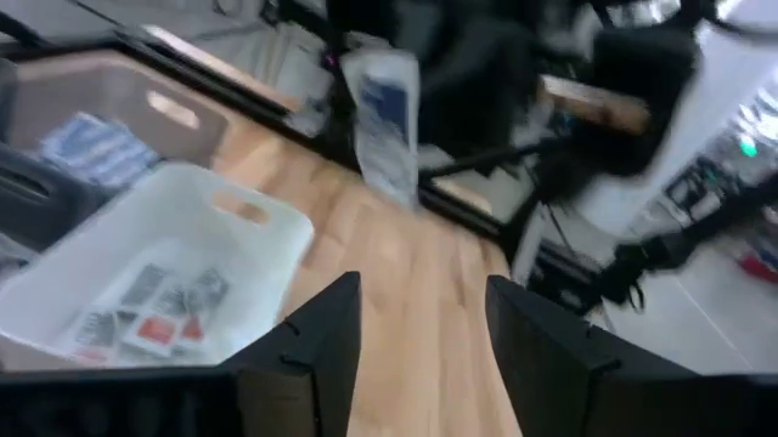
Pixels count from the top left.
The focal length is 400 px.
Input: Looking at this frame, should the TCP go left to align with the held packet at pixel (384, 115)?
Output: yep
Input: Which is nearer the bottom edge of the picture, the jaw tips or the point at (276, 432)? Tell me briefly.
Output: The point at (276, 432) is nearer the bottom of the picture than the jaw tips.
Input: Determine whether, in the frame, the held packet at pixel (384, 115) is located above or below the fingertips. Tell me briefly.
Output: The held packet at pixel (384, 115) appears above the fingertips in the frame.
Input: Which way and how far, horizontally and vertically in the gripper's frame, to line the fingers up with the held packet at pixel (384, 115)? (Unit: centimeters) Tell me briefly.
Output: It's 1.3 centimeters to the left and 4.4 centimeters up.
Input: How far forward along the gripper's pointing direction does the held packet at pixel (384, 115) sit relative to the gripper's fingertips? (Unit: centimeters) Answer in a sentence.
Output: For the fingertips to be even with the held packet at pixel (384, 115), the arm must advance 3.8 centimeters.
